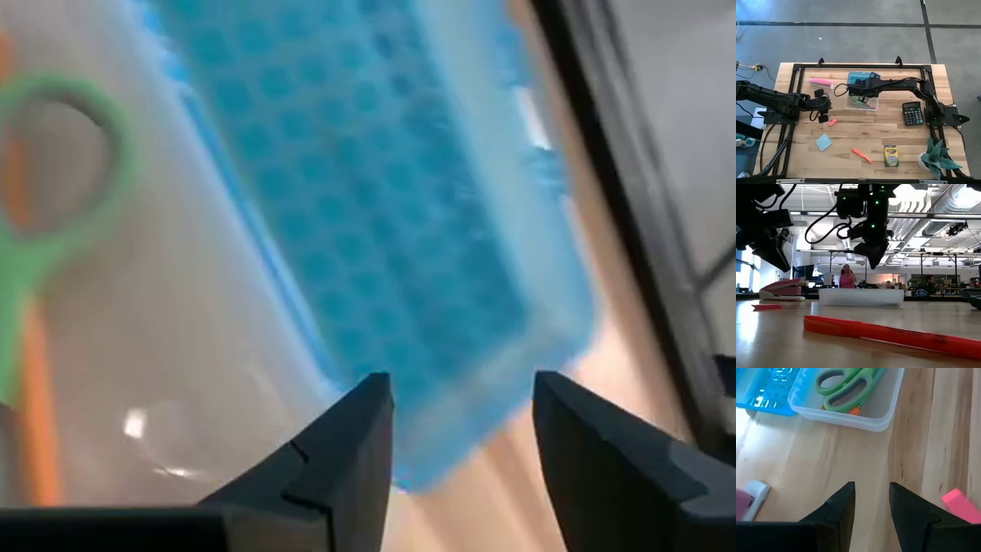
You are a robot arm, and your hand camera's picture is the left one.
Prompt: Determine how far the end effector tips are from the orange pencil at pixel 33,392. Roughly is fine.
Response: Around 5 in.

